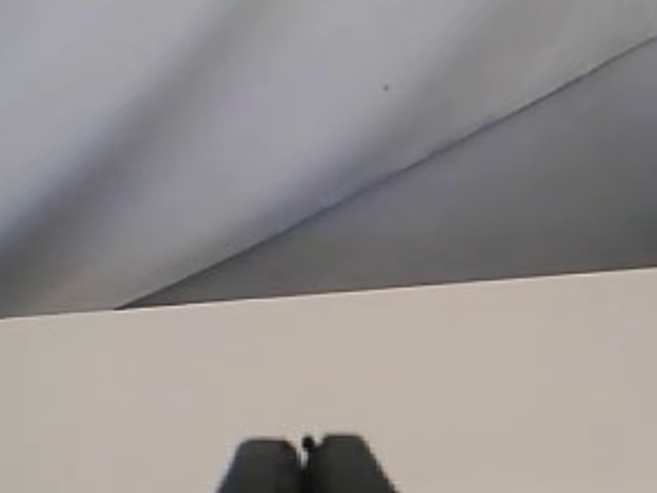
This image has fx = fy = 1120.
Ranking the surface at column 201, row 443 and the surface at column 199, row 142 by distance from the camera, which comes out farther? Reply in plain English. The surface at column 199, row 142 is farther.
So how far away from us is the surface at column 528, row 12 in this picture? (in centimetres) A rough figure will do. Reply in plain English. Approximately 98 cm.
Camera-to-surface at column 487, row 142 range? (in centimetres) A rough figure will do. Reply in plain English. 101 cm.
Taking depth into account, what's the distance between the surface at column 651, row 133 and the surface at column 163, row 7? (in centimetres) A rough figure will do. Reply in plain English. Straight line: 45 cm.
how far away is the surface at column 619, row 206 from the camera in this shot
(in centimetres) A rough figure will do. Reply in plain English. I'd estimate 105 cm.
